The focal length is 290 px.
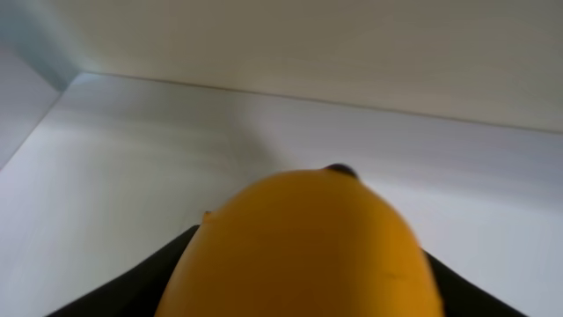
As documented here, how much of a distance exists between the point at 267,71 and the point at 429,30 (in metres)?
0.10

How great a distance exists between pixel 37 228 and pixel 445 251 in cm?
25.1

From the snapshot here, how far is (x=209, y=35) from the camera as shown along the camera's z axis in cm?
18.8

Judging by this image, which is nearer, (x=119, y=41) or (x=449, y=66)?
(x=449, y=66)

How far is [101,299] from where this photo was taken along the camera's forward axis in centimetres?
6.5

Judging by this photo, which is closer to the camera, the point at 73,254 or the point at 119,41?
the point at 73,254

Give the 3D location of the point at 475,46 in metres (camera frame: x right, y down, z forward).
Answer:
(0.107, -0.060, 0.151)

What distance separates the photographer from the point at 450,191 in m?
0.17

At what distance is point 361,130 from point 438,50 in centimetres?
6.5

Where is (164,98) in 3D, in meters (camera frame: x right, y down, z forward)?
(-0.089, -0.049, 0.230)

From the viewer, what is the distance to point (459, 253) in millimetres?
153

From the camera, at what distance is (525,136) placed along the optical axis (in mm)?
185

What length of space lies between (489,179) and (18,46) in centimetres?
34.7

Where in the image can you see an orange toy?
(299, 246)

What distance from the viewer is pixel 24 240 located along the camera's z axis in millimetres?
182

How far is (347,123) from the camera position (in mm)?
202

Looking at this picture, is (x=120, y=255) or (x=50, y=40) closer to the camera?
(x=120, y=255)

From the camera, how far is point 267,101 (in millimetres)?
218
